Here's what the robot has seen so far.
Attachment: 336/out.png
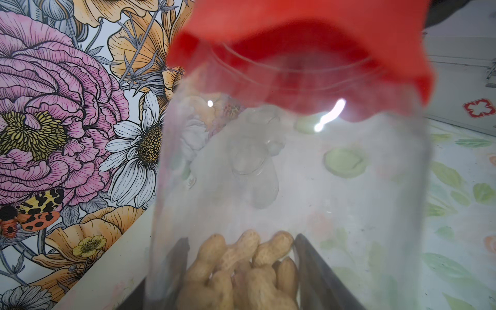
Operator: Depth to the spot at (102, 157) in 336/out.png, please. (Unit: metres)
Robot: About 0.414 m.
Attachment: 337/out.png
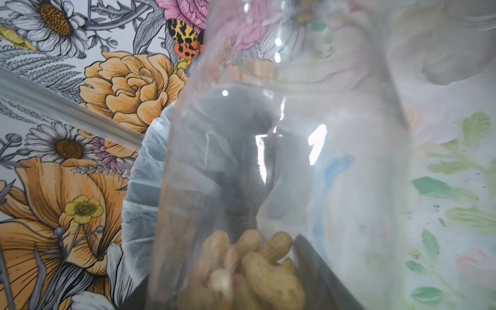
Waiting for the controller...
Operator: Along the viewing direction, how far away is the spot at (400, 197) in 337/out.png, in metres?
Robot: About 0.298 m.
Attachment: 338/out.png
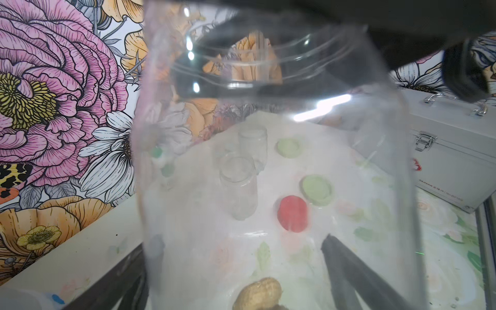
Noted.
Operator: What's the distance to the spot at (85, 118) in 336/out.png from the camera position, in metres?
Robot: About 0.376 m.
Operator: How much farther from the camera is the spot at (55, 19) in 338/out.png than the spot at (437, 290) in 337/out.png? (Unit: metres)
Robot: 0.070 m.
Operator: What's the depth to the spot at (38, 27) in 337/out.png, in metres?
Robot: About 0.320 m.
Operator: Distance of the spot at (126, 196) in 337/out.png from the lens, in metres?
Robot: About 0.234 m.
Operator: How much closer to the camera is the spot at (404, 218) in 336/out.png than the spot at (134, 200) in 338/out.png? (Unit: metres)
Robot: 0.203 m.
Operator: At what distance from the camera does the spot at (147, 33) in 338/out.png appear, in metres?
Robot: About 0.371 m.
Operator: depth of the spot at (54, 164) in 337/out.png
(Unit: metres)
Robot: About 0.351 m.
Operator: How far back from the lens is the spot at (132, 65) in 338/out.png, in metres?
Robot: About 0.425 m.
